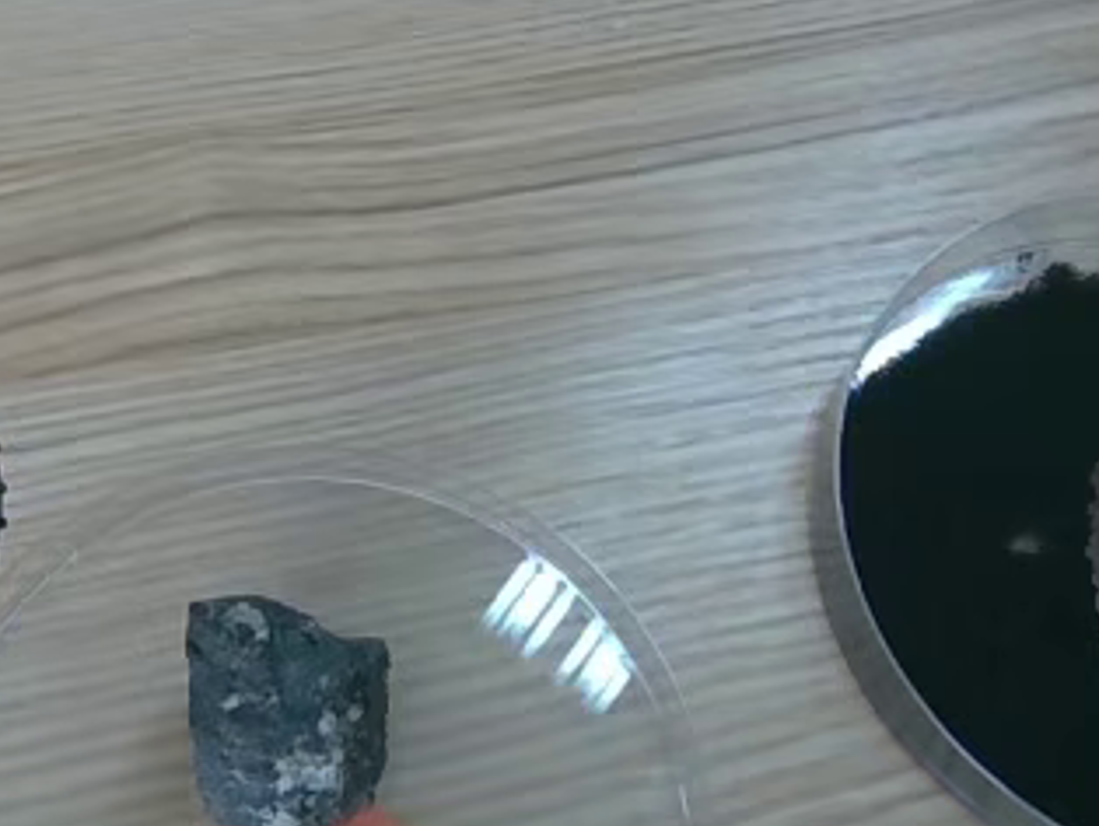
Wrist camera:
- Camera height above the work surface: 6.7 inches.
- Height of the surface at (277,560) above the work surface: 0.0 inches.
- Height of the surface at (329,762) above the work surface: 0.7 inches.
